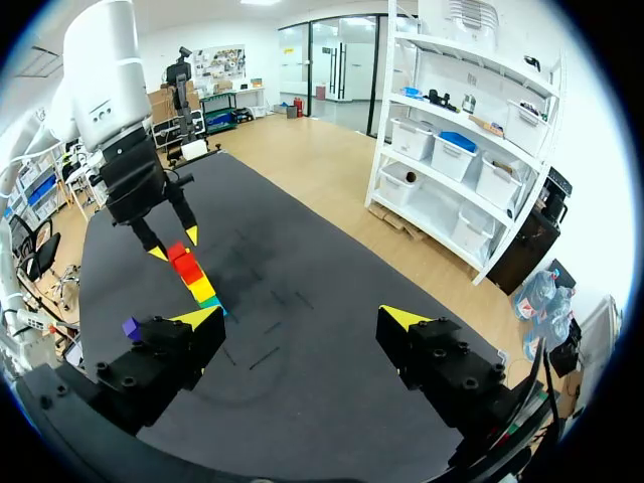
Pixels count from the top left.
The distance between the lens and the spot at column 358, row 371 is 0.9 ft.
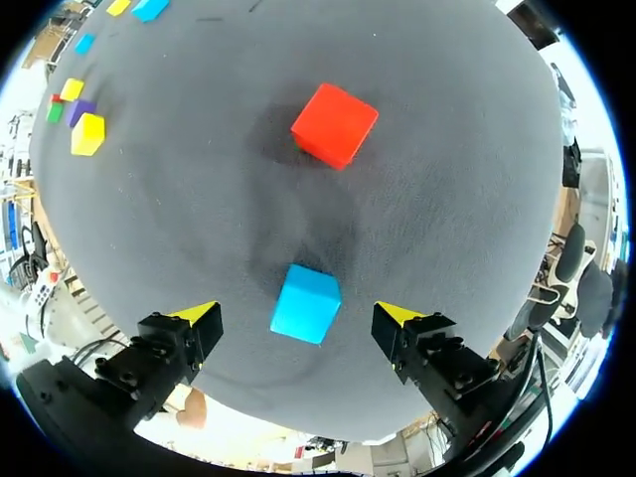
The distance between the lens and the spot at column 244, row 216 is 0.4 ft.
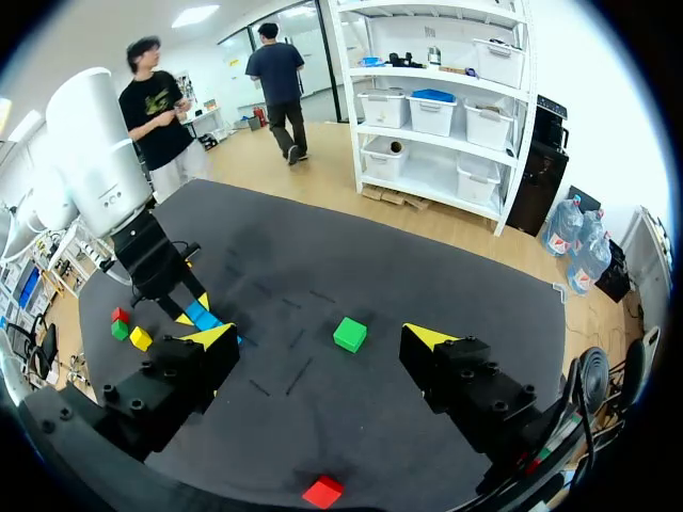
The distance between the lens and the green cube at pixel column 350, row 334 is 0.8 ft.
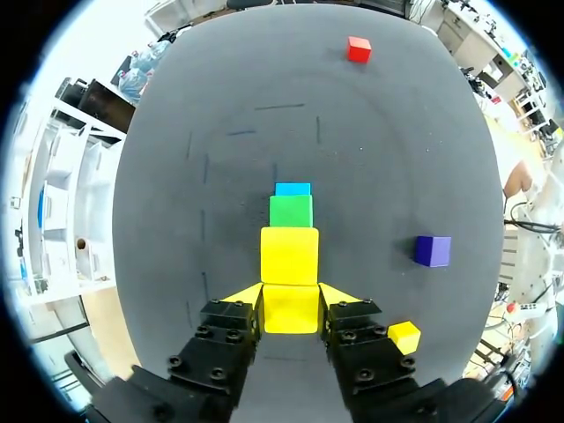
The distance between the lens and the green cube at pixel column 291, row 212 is 0.4 ft.
